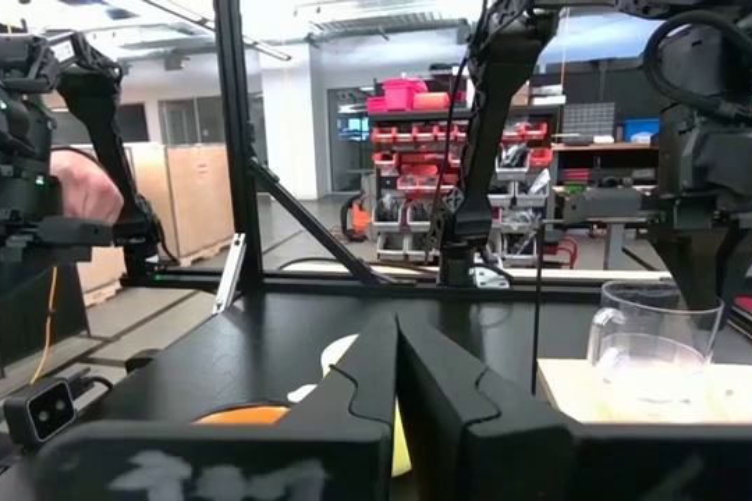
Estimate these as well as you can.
Q: wrist camera vertical offset from the gripper axis to the shelf board near [723, 397]
1. down 182 millimetres
2. up 182 millimetres
A: 1
Q: Looking at the gripper, is the shelf board near [723, 397] off to its left or its right?
1. left
2. right
A: 2
Q: how far is the shelf board near [723, 397] in front of gripper along the direction its pointing
1. 35 millimetres
2. 63 millimetres
3. 203 millimetres
4. 113 millimetres
A: 3
